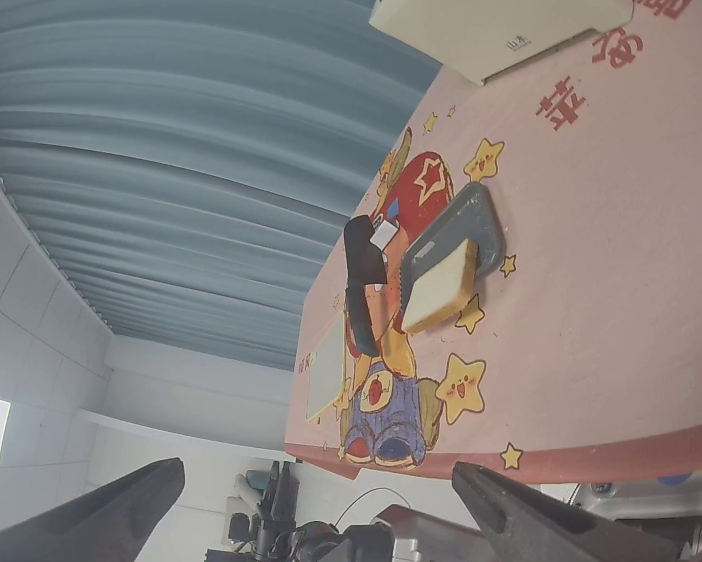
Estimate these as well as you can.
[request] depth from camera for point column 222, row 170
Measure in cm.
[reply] 117.9 centimeters
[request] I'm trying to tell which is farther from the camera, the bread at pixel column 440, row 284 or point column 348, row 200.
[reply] point column 348, row 200
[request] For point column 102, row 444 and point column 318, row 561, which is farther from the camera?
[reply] point column 102, row 444
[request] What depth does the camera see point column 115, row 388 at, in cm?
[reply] 300.3 centimeters
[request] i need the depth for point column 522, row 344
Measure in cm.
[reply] 19.6 centimeters
